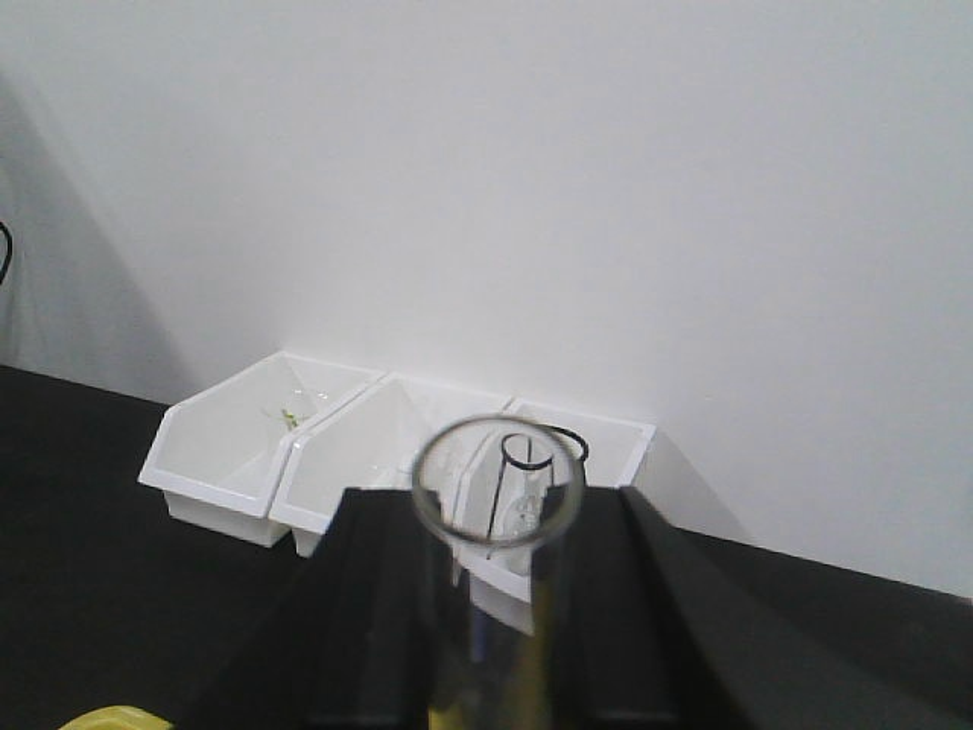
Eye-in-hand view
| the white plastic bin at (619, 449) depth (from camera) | 787 mm |
